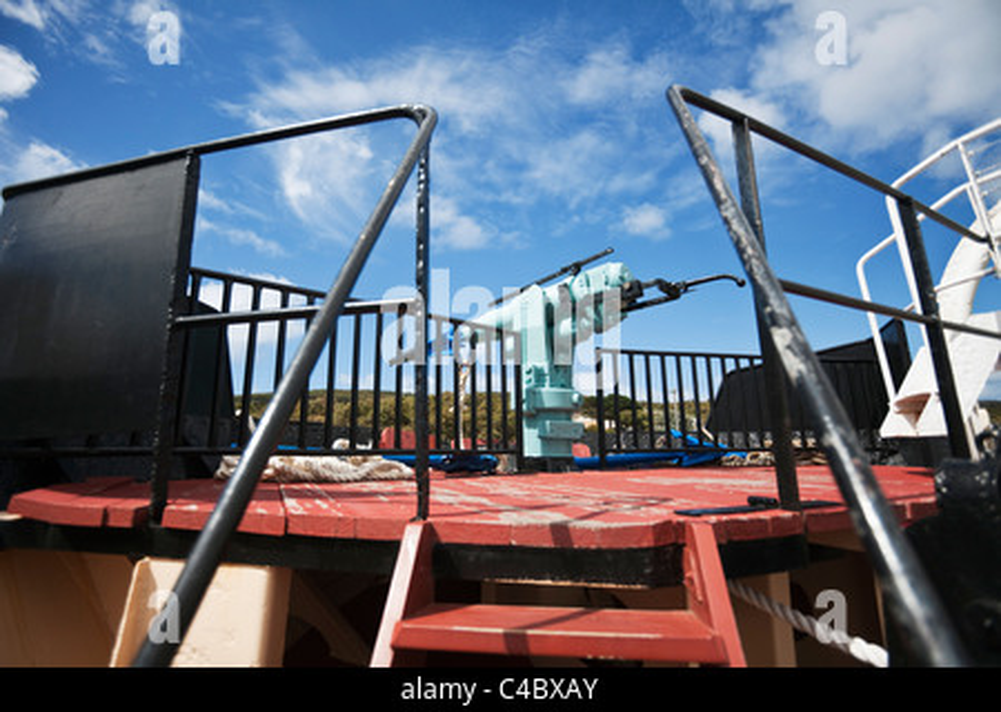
I need to know which is larger in reality, the metal step at (x=559, y=624) or the railing post at (x=764, y=334). Tell me briefly.

In real life, the railing post.

Estimate the railing post at (x=764, y=334)'s real width, not how big it looks in the image. Tell me briefly.

About 0.04 metres.

Distance of the metal step at (x=559, y=624) relative to the railing post at (x=764, y=334)? Tell me briefly.

1.06 metres or so.

Depth comparison between the railing post at (x=764, y=334) and the metal step at (x=559, y=624): which is farther? Tell me briefly.

That would be the railing post.

